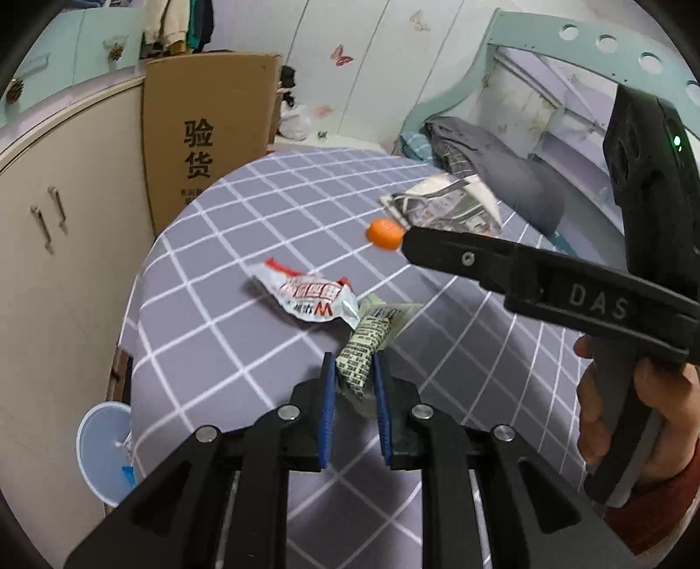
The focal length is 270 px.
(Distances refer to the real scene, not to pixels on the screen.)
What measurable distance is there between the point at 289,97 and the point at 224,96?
0.60 meters

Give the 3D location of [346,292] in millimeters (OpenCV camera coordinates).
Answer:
(-3, 0, 140)

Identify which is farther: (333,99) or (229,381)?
(333,99)

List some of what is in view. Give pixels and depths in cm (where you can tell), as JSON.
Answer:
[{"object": "pale green printed wrapper", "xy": [365, 346], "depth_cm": 12.5}, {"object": "red-and-white snack wrapper", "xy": [309, 298], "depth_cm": 13.6}, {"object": "light blue bin", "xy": [105, 451]}, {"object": "cardboard box", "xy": [206, 145], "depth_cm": 69.0}, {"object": "grey checked table", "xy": [245, 333], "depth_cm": 13.2}]

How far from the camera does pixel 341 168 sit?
0.997 ft

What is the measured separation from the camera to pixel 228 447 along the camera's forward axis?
64 millimetres

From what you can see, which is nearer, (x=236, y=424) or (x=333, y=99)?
(x=236, y=424)

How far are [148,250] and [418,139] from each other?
1.53 meters

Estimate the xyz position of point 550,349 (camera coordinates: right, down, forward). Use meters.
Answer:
(0.184, 0.053, 0.196)

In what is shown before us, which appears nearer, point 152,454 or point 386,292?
point 152,454

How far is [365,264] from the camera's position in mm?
196

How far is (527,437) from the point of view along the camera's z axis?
0.431ft

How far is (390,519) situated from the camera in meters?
0.09

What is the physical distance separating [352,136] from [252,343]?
1624 mm

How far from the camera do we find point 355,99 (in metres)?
1.25

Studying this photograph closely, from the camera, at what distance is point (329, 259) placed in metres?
0.19

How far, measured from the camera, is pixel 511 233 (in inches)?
13.44

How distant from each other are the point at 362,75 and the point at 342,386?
63.35 inches
